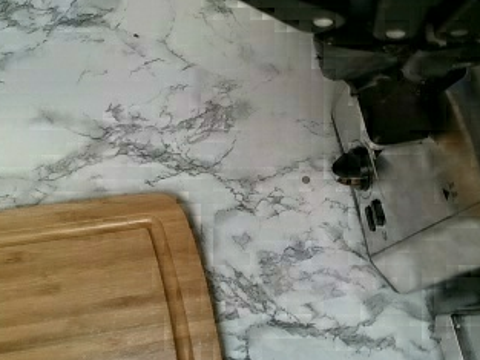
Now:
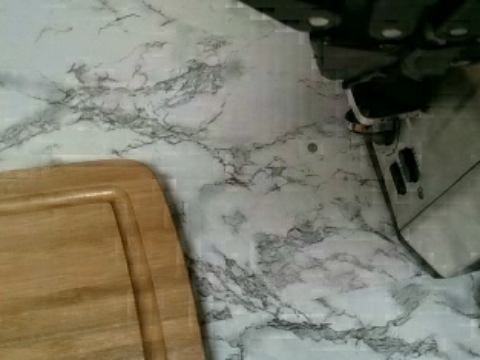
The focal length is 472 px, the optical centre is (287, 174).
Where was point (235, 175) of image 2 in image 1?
[243, 202]
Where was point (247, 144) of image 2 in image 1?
[253, 176]
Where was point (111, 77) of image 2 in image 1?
[142, 116]
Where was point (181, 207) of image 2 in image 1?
[200, 229]
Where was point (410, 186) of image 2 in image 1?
[377, 227]
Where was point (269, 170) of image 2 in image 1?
[270, 199]
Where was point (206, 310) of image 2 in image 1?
[219, 311]
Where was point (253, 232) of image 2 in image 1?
[257, 249]
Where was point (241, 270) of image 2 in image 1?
[247, 280]
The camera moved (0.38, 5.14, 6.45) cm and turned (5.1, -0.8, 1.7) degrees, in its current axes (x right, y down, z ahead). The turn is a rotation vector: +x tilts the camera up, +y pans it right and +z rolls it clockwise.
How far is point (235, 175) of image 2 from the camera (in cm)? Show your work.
Match in image 1: (243, 202)
Lens distortion: small
With the camera's turn undone = (243, 202) rotated by (-5.1, 0.8, -1.7) degrees = (251, 246)
Parallax in y = 246 − 175 = 71 px
Pixels from centre = 246 − 174 = 72 px
Depth = (focal length × move down − pixels from centre × move ahead) / parallax = (472 × 5.14 − 72 × 6.45) / 71 = (2426.08 − 464.4) / 71 = 1961.68 / 71 = 27.6 cm
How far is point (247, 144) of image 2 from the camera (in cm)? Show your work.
Match in image 1: (253, 176)
Lens distortion: small
With the camera's turn undone = (253, 176) rotated by (-5.1, 0.8, -1.7) degrees = (260, 219)
Parallax in y = 219 − 144 = 75 px
Pixels from centre = 219 − 174 = 45 px
Depth = (focal length × move down − pixels from centre × move ahead) / parallax = (472 × 5.14 − 45 × 6.45) / 75 = (2426.08 − 290.25) / 75 = 2135.83 / 75 = 28.5 cm
